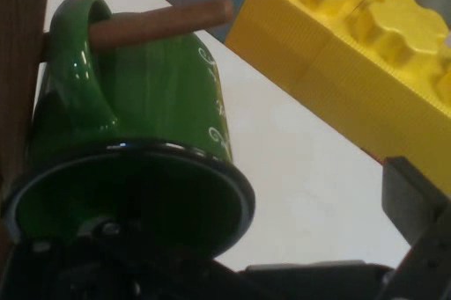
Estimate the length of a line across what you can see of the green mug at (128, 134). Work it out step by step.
True span ≈ 7.5 cm
Opposite edges: (36, 112), (231, 160)
Span in pixels = √((231 − 36)² + (160 − 112)²) = 201 px
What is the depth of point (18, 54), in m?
0.165
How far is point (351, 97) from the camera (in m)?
0.858
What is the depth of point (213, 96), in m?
0.210
